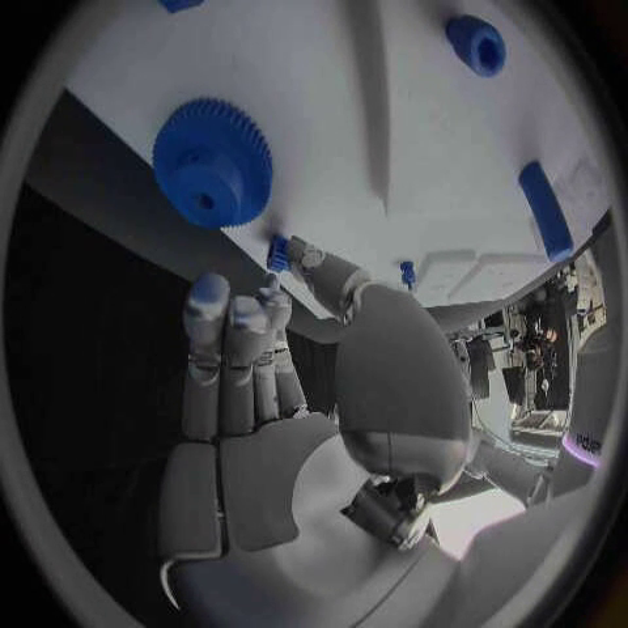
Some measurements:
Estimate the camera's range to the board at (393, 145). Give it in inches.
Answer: roughly 2.1 in
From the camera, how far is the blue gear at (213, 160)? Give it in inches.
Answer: roughly 2.2 in
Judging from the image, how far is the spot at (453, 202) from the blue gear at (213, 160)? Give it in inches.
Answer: roughly 4.7 in
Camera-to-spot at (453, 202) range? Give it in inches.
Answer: roughly 2.8 in
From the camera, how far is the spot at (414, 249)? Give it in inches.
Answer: roughly 5.2 in
